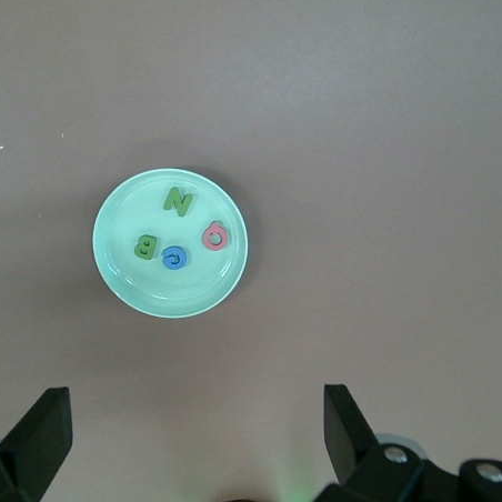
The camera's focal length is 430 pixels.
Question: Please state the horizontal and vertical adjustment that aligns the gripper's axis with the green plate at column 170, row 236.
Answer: 5.8 cm to the left and 1.4 cm up, then it's aligned.

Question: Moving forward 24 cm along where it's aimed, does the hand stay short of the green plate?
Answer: yes

